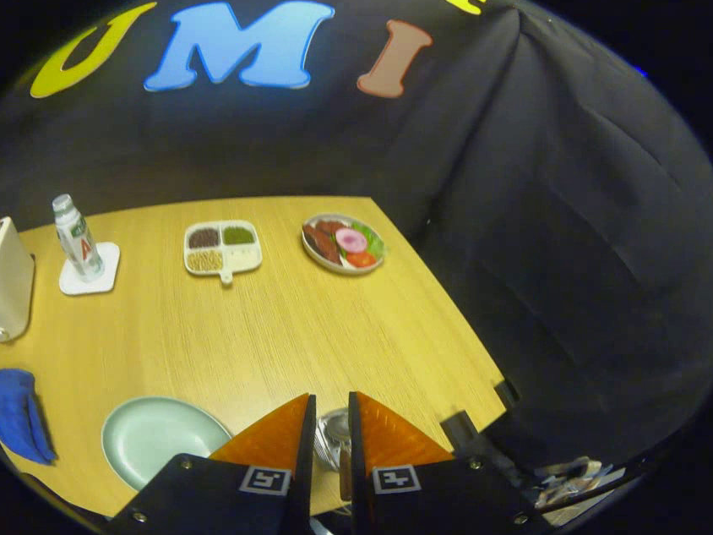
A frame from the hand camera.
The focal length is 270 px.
Can you measure the table located at (x=263, y=330) to pixel (x=231, y=172)? Answer: 0.461 m
Which is closer: the table located at (x=263, y=330), the plate located at (x=153, y=436)? Answer: the plate
what depth is pixel (x=275, y=292) at Answer: 0.503 m
